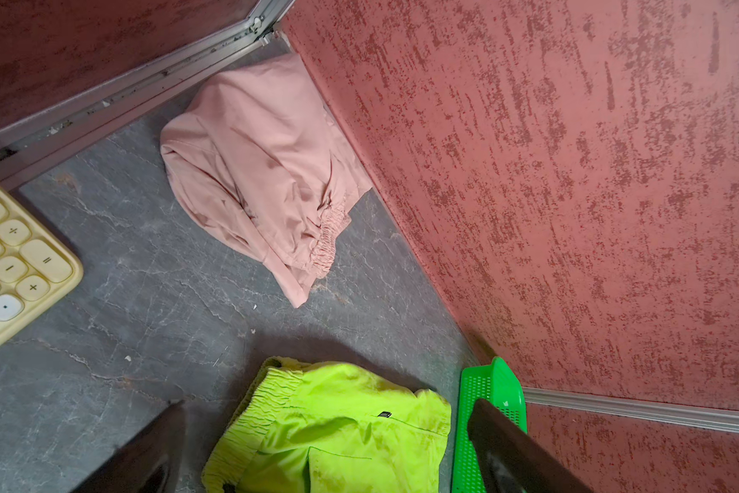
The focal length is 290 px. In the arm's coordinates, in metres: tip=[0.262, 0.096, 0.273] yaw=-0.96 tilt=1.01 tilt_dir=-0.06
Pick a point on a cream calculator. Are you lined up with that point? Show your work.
Cream calculator: at (1, 270)
Spot straight below the gripper: (129, 365)
Gap right in the picture ≈ -0.096 m
Gap up in the picture ≈ 0.068 m
Picture right, in the arm's axes = (cos(yaw), sin(yaw)) = (cos(-0.96), sin(-0.96)) = (0.574, -0.819)
Picture up, in the arm's axes = (-sin(yaw), cos(yaw)) = (0.819, 0.574)
Move = gap right * picture right + gap up * picture up = -0.096 * (0.574, -0.819) + 0.068 * (0.819, 0.574) = (0.001, 0.118) m
Target = tip + move = (0.262, 0.096) + (0.001, 0.118) = (0.263, 0.214) m
Length of the move = sqrt(0.001^2 + 0.118^2) = 0.118 m
Lined up (within 0.02 m)? 0.118 >= 0.02, so no
